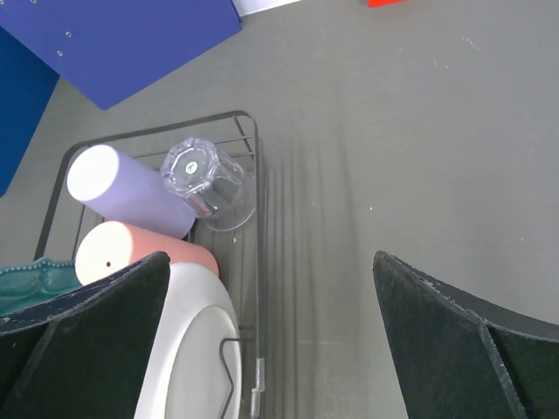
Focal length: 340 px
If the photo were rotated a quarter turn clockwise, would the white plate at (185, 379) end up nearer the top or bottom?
Top.
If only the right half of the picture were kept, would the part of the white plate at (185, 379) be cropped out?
Yes.
